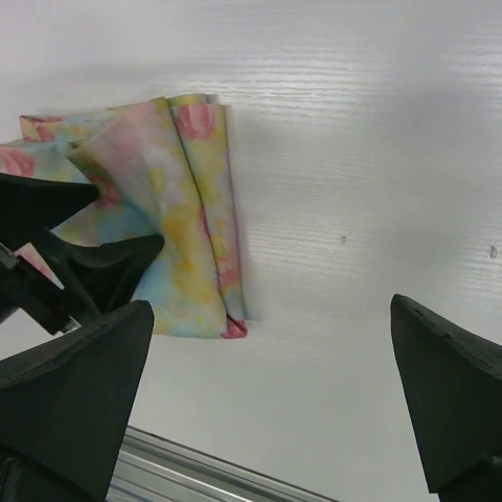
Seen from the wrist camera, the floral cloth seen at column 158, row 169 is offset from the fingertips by 3.2 inches to the left.
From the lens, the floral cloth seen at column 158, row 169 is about 11.2 inches away.
